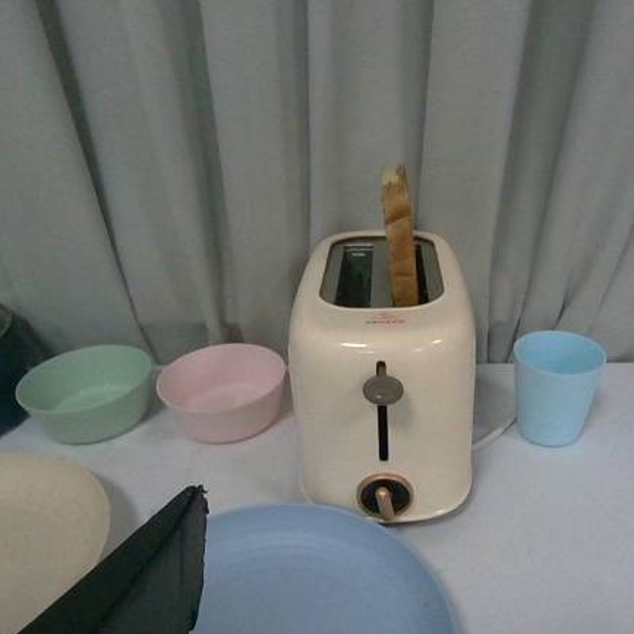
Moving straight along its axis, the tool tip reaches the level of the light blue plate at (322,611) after 163 mm.
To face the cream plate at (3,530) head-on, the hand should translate 285 mm to the left and 257 mm down.
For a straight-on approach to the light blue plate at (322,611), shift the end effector 41 mm to the left and 254 mm down.
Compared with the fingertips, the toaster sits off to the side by 4 mm to the left.
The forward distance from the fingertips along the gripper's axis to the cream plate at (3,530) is 231 mm.
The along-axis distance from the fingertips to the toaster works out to 228 mm.
